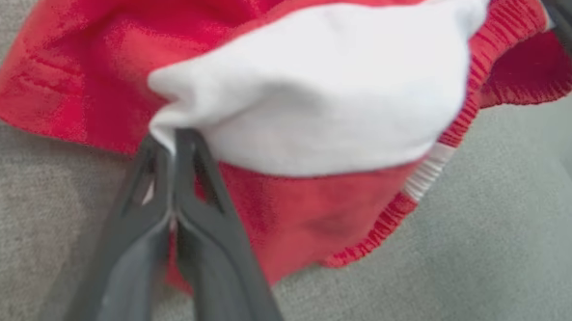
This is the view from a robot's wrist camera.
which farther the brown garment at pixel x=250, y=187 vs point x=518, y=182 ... Not found.
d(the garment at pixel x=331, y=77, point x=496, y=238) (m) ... 0.245
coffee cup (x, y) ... Not in the image.
